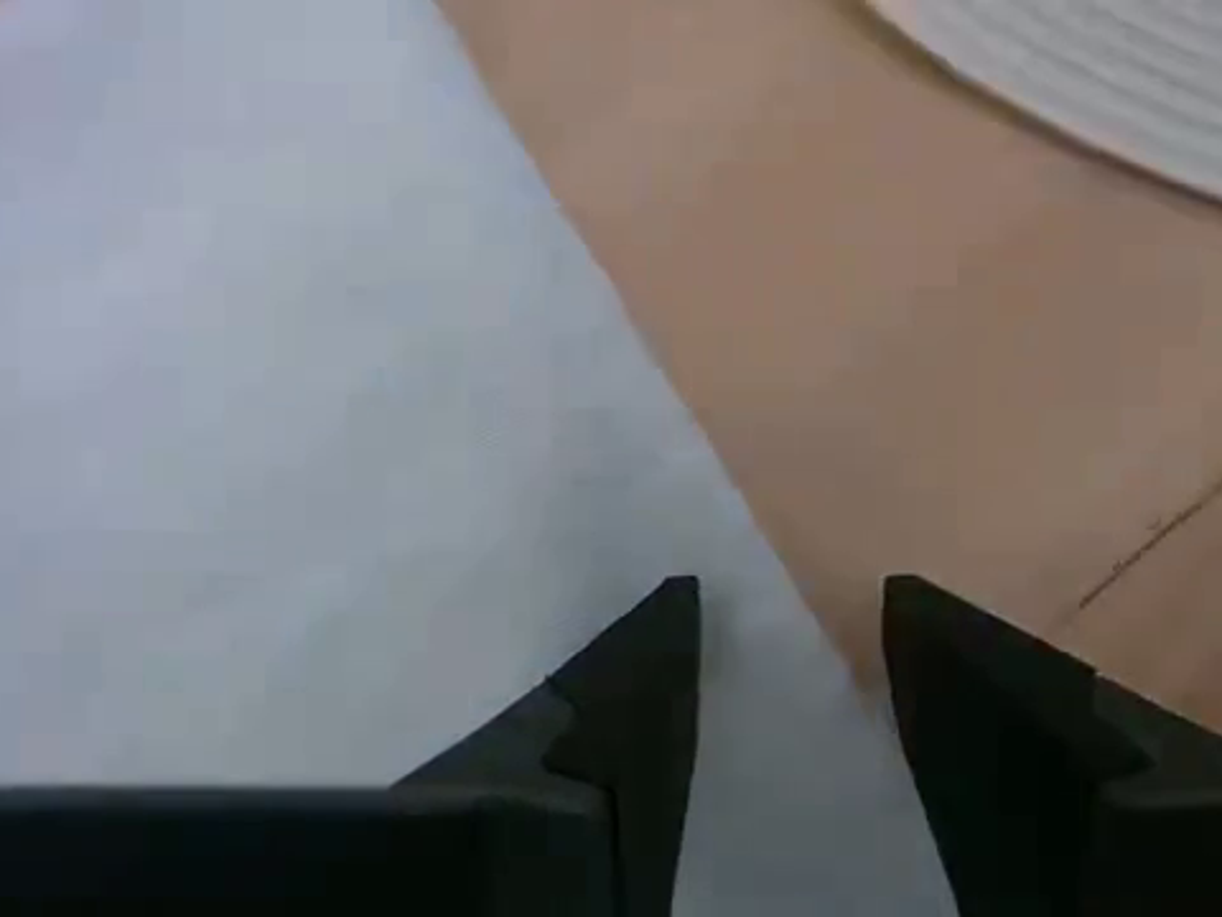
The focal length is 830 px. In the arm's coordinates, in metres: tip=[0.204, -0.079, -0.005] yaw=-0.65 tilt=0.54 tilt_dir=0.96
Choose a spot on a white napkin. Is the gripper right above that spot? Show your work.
White napkin: pixel (309, 467)
Going straight down, the gripper lands at: (790, 612)
Gap right in the picture ≈ -0.073 m
Gap up in the picture ≈ 0.022 m
Picture right, in the arm's axes = (cos(yaw), sin(yaw)) = (cos(-0.65), sin(-0.65)) = (0.796, -0.605)
Picture up, in the arm's axes = (-sin(yaw), cos(yaw)) = (0.605, 0.796)
Move = gap right · picture right + gap up · picture up = -0.073 · (0.796, -0.605) + 0.022 · (0.605, 0.796) = (-0.045, 0.062) m
Target = tip + move = (0.204, -0.079) + (-0.045, 0.062) = (0.159, -0.017) m
Distance to move = √((-0.045)² + 0.062²) = 0.077 m
Lined up (within 0.02 m)? 0.077 ≥ 0.02, so no
